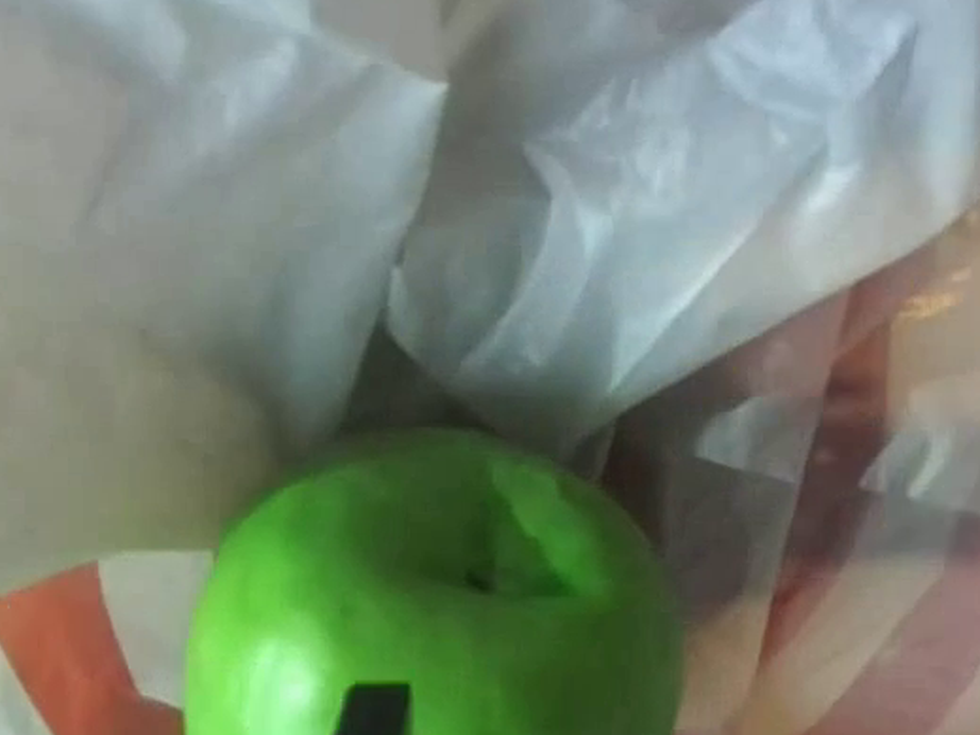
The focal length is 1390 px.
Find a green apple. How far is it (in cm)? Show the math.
Location: (440, 567)
Endpoints: (206, 584), (677, 707)
Span in the image = √((677 − 206)² + (707 − 584)²) = 487 px
Physical span ≈ 7.1 cm
Depth = focal length × physical span ÷ span in the image = 1390 × 7.1 ÷ 487 = 20.3 cm
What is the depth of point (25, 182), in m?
0.17
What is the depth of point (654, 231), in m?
0.20
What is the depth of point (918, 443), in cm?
25.5
